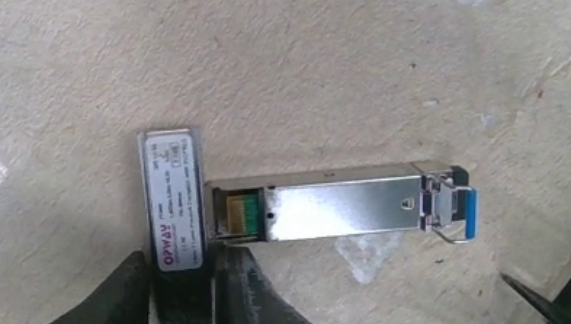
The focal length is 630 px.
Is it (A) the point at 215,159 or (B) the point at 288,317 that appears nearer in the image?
(B) the point at 288,317

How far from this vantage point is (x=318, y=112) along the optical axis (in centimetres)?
14.6

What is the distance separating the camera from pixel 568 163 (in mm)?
161

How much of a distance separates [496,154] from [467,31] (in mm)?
31

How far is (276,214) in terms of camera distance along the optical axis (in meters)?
0.14

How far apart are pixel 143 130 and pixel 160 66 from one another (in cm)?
1.5

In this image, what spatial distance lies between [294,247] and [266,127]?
0.03m

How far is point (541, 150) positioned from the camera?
6.26 inches

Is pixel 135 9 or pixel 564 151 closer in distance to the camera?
pixel 135 9

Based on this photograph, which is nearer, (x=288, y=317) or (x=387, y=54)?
(x=288, y=317)

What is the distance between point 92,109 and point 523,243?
0.369 feet

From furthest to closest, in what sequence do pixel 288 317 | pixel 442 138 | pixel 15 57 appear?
pixel 442 138, pixel 15 57, pixel 288 317

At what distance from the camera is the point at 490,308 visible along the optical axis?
6.65 inches

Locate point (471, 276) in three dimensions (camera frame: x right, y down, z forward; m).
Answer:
(0.047, 0.029, 0.165)

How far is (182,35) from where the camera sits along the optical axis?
136 mm

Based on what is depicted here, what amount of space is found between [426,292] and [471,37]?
0.07 meters

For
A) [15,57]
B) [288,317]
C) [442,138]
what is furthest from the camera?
[442,138]

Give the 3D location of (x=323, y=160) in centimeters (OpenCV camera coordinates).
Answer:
(0.8, 0.0, 15.0)

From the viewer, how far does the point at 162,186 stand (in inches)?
5.39

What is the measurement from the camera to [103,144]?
13.9cm

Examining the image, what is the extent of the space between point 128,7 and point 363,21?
0.172ft

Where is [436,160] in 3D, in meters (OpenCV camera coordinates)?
(0.036, 0.000, 0.154)

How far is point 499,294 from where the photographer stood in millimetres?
168
